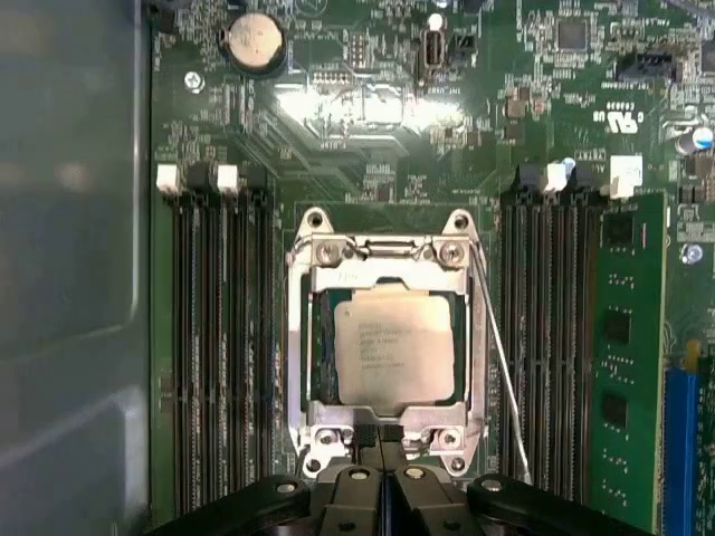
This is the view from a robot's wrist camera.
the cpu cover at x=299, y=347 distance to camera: 0.167 meters
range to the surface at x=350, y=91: 0.169 meters
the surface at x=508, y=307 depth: 0.170 meters
